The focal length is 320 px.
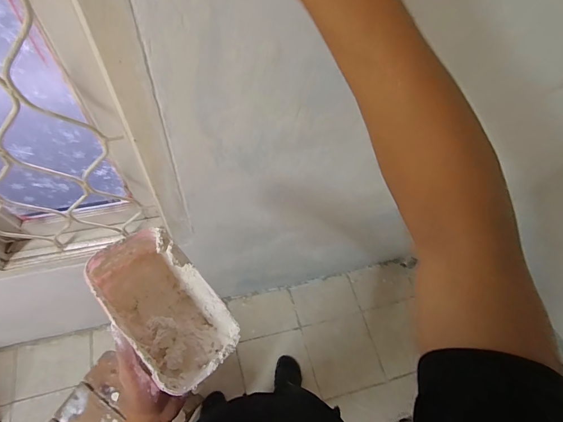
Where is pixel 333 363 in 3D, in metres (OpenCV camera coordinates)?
(0.208, 0.633, 1.355)

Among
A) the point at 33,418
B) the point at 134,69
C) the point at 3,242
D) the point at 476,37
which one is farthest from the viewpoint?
the point at 33,418

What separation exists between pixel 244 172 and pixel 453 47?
370mm

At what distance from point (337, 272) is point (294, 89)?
1221mm

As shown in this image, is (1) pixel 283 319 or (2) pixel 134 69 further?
(1) pixel 283 319

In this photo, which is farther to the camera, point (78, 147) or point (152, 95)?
point (78, 147)

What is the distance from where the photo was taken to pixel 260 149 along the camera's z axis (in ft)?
1.81

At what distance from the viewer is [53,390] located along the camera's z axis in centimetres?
112.7

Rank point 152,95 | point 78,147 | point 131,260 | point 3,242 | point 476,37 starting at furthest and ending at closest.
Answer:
point 3,242 → point 78,147 → point 476,37 → point 131,260 → point 152,95

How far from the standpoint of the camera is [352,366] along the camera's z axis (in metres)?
1.32

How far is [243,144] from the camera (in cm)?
53.0

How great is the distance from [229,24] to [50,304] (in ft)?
4.43

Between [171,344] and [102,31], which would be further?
[171,344]

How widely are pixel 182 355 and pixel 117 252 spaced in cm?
15.0

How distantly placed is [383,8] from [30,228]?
0.80 m

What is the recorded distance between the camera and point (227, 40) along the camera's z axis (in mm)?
357

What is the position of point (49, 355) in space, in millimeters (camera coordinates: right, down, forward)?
(-914, 569, 1172)

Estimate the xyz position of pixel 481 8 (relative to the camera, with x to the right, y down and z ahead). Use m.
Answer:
(0.249, -0.255, 0.430)

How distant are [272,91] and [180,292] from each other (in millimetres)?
305

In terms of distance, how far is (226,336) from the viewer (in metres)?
0.40

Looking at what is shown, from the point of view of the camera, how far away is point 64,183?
1.937ft

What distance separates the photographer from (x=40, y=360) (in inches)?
46.02

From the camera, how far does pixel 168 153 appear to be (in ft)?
1.60
